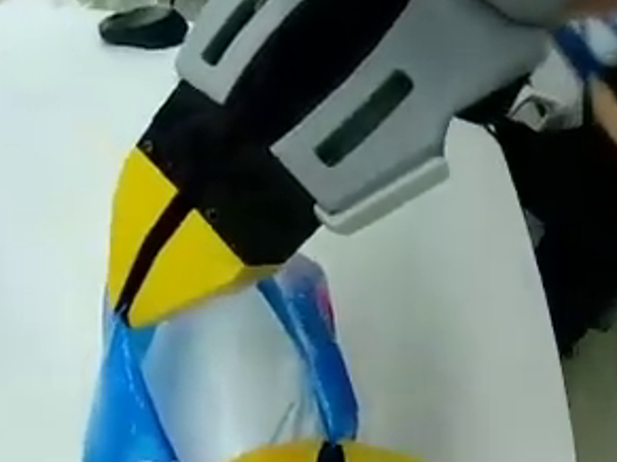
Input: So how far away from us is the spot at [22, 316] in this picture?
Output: 23.0 centimetres
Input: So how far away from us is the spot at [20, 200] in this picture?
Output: 27.9 centimetres
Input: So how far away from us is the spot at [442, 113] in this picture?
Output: 8.5 centimetres
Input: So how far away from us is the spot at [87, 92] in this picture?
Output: 36.4 centimetres
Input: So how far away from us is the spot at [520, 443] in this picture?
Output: 25.2 centimetres
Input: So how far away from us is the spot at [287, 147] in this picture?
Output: 9.5 centimetres
